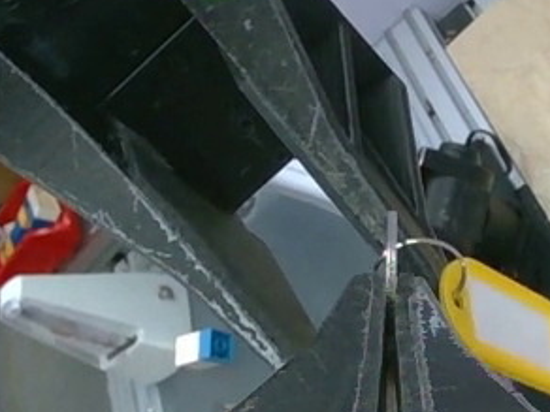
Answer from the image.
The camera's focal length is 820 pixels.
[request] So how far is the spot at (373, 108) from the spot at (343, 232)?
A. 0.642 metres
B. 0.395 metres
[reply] A
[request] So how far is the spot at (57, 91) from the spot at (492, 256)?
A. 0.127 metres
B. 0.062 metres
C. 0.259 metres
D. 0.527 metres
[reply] D
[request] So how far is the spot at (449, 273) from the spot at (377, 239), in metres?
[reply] 0.017 metres.
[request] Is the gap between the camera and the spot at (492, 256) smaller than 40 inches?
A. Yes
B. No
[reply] A
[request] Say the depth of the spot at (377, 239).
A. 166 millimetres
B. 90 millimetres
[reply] A
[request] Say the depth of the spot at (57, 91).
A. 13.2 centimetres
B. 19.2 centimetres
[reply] B
